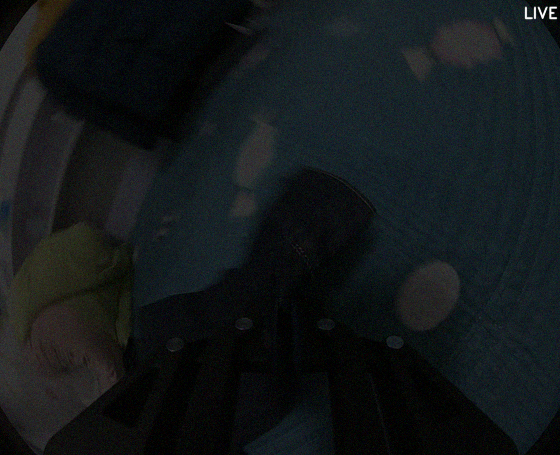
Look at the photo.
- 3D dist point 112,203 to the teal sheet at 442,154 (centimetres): 102.2
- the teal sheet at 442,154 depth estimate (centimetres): 11.3
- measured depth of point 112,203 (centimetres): 73.2
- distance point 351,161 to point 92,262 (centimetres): 71.9
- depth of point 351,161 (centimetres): 16.4
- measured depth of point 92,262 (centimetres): 48.2
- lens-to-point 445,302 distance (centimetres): 9.1
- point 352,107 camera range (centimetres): 17.9
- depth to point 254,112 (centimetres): 31.9
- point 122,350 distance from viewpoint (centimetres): 44.4
